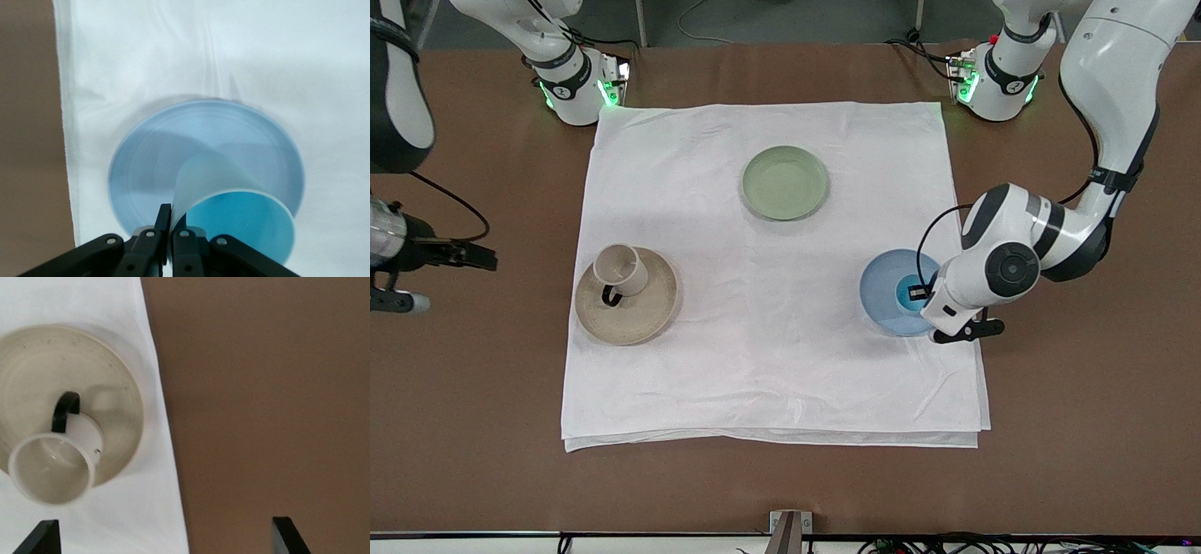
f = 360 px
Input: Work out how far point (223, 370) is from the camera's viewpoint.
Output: 464mm
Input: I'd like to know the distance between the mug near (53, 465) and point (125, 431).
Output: 107mm
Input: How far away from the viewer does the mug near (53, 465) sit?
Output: 487mm
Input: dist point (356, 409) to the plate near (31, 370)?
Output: 434mm
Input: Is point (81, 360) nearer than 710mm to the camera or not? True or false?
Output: true
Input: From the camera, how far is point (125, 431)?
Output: 485mm
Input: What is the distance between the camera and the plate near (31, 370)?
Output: 461mm
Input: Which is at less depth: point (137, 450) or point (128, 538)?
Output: point (137, 450)
